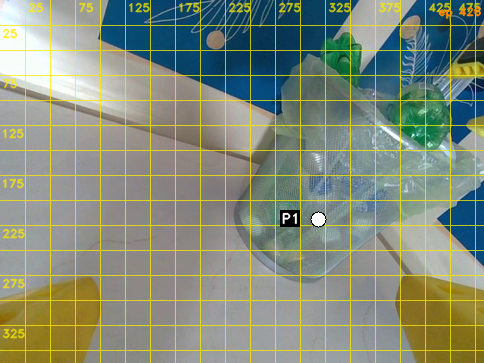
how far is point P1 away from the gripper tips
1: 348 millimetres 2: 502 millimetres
1: 348 millimetres
